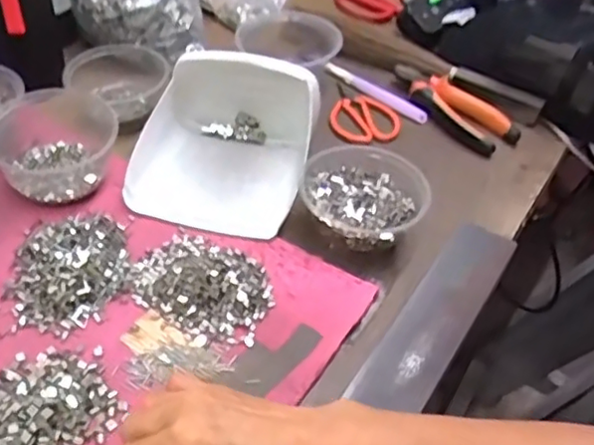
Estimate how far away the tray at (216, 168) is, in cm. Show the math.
Opposite edges: (247, 52), (198, 229)
Real size across the view ≈ 16.8 cm
Size in the image = √((247 − 198)² + (229 − 52)²) = 184 px
Focal length ≈ 630 px
Depth = focal length × real size ÷ size in the image = 630 × 16.8 ÷ 184 = 57.5 cm
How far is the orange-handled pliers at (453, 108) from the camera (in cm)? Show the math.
Opposite edges: (393, 69), (516, 144)
Real size across the view ≈ 15.5 cm
Size in the image = √((516 − 393)² + (144 − 69)²) = 144 px
Depth = focal length × real size ÷ size in the image = 630 × 15.5 ÷ 144 = 67.8 cm
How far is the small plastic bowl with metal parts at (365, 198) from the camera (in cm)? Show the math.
Opposite edges: (299, 195), (431, 195)
Real size across the view ≈ 11.4 cm
Size in the image = 431 − 299 = 132 px
Depth = focal length × real size ÷ size in the image = 630 × 11.4 ÷ 132 = 54.4 cm
